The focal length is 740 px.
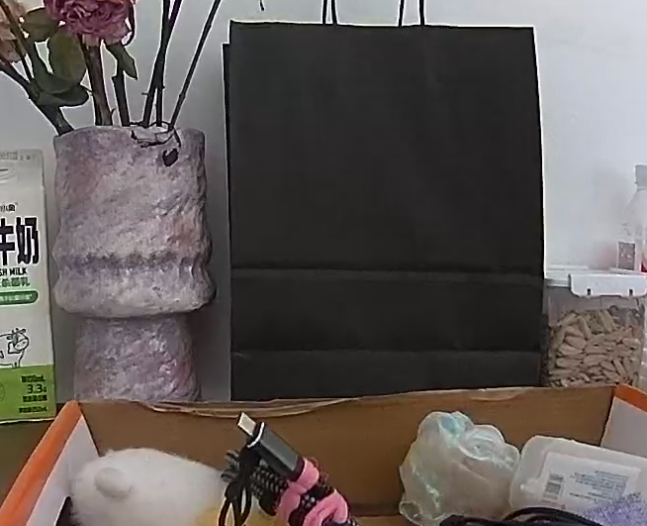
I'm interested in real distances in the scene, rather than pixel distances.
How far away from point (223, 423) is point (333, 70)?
319 mm

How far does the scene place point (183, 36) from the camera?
65.6 centimetres

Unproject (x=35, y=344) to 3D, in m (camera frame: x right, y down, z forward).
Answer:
(-0.240, 0.066, 0.583)

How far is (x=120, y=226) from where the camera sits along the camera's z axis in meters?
0.552

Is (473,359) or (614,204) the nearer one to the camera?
(473,359)

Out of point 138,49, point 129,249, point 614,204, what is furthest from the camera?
point 614,204

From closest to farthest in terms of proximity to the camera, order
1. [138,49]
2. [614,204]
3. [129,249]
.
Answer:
[129,249]
[138,49]
[614,204]

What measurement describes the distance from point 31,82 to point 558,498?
0.479m

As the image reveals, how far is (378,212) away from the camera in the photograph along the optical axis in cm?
58.9

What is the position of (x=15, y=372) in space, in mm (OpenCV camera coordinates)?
(-258, 90, 578)

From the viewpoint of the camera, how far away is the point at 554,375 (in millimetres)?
614

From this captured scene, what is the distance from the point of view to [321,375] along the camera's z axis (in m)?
0.582

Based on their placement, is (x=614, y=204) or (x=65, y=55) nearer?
(x=65, y=55)

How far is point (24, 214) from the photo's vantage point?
578 mm

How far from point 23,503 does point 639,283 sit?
1.767 feet

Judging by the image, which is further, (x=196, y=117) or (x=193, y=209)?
(x=196, y=117)

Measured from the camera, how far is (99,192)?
21.74 inches

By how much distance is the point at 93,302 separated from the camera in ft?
1.827

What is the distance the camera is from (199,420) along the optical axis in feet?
1.287

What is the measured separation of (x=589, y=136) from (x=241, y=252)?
38.3cm

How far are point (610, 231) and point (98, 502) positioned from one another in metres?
0.599

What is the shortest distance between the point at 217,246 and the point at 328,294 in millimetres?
113

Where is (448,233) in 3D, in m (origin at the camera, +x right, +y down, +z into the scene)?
(0.101, -0.025, 0.591)
